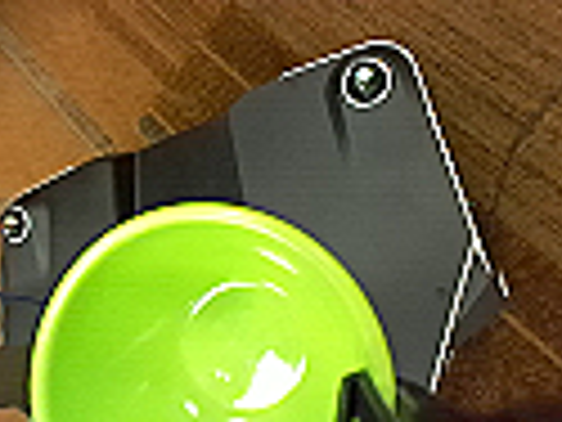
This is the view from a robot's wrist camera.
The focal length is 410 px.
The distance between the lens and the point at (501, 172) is 24.1 inches.
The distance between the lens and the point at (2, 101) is 42.1 inches.
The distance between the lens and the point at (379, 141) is 16.4 inches.
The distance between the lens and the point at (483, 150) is 24.5 inches.
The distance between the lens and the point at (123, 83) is 36.5 inches.
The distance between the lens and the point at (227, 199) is 20.3 inches.
